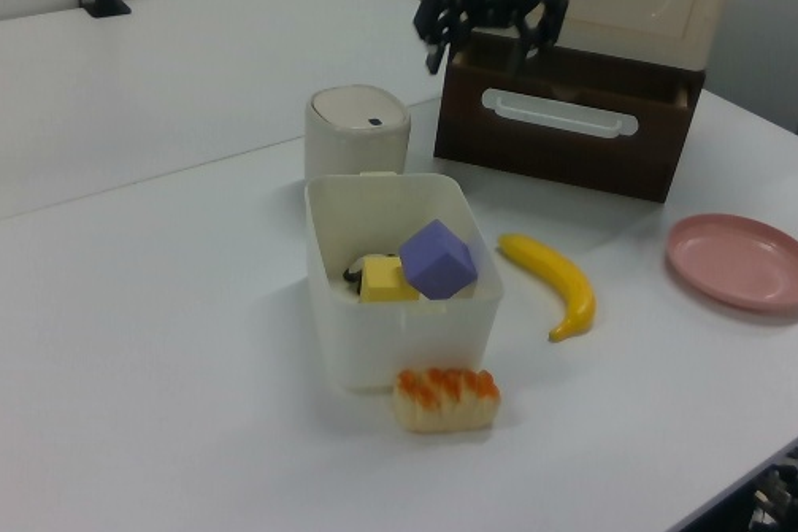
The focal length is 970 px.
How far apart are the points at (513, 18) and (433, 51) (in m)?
0.085
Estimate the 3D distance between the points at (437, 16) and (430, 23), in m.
0.009
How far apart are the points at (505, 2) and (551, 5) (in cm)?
5.5
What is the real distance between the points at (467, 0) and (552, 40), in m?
0.115
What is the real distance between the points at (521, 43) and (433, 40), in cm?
10.2
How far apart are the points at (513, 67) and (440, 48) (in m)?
0.097
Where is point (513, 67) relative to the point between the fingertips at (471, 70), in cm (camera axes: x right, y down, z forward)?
4.4, -0.4, 0.6
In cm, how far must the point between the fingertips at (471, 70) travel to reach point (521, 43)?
5.7
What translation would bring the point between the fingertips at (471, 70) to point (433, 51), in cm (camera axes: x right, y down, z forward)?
-4.2, -1.4, -4.0
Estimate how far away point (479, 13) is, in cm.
93.6
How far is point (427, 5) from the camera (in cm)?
93.8
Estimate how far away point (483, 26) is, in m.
0.957
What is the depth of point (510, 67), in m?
1.026
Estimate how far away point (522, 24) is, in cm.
95.9
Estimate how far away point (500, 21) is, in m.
0.958
